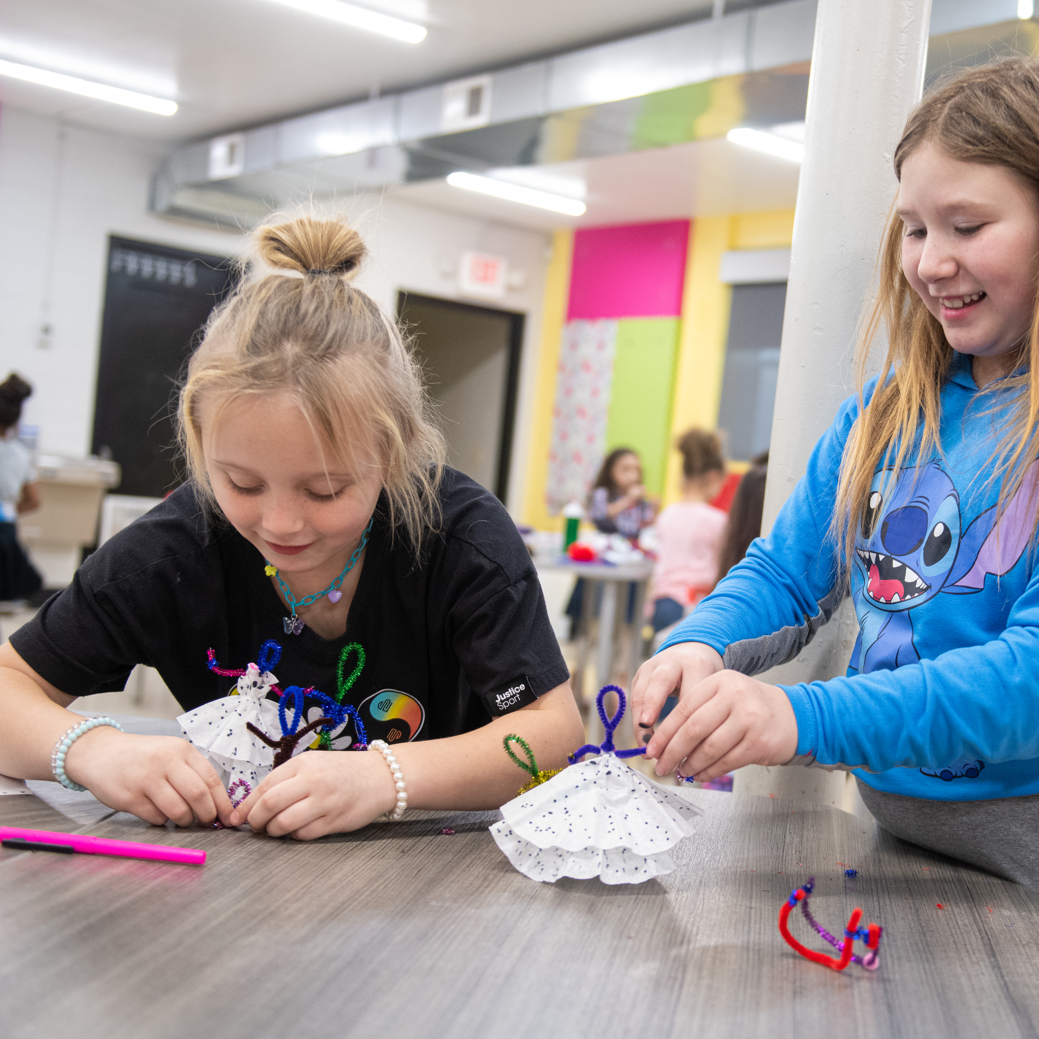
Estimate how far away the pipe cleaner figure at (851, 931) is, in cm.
74.9
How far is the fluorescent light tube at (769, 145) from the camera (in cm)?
570.7
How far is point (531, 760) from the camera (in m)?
0.99
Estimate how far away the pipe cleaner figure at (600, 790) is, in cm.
86.9
